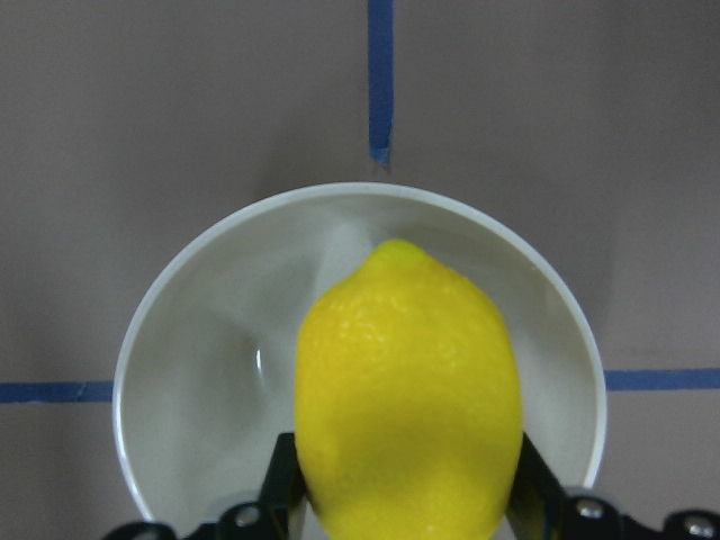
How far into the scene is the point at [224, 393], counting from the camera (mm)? 207
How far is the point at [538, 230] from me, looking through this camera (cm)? 21.6
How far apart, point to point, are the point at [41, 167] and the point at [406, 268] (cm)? 17.0
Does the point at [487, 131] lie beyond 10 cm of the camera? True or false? true
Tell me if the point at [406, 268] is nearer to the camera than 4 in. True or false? false
